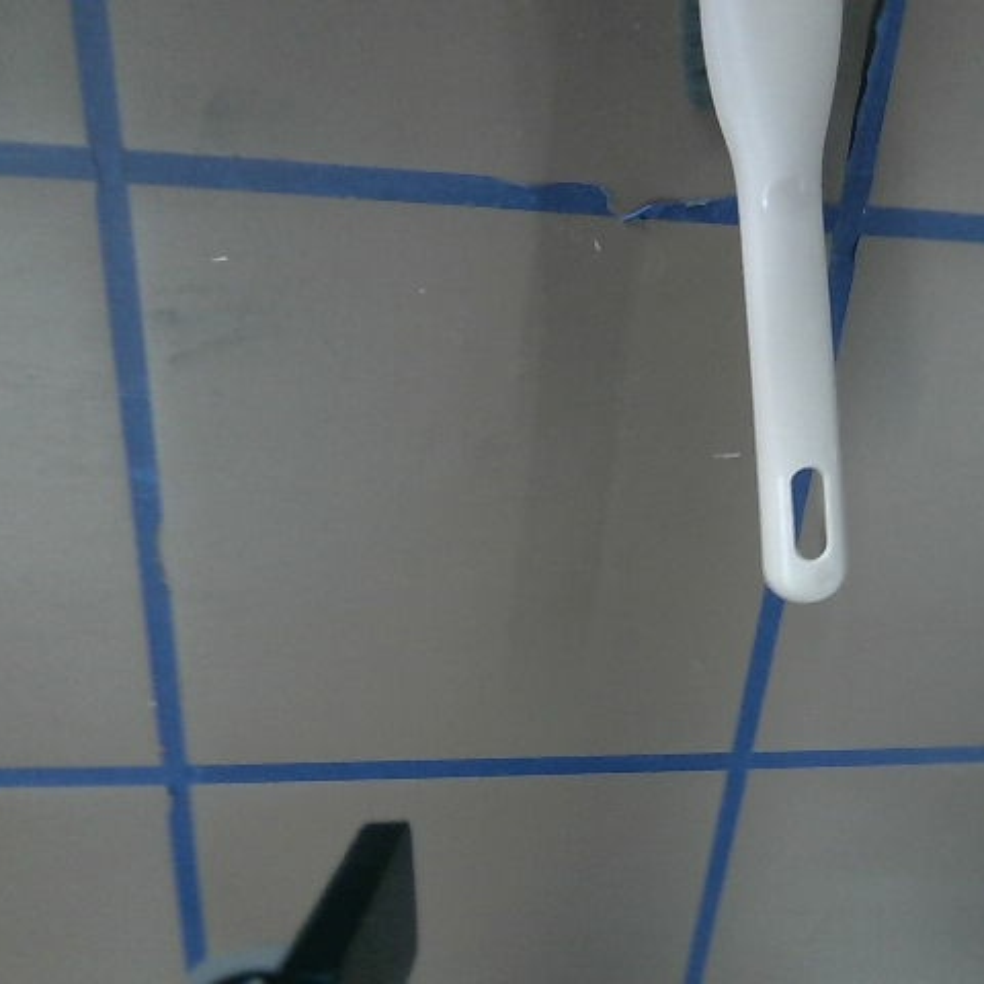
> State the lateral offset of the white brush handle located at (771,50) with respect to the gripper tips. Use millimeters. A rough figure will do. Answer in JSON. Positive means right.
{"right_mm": 26}
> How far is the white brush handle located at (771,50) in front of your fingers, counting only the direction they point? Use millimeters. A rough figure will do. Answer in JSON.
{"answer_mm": 108}
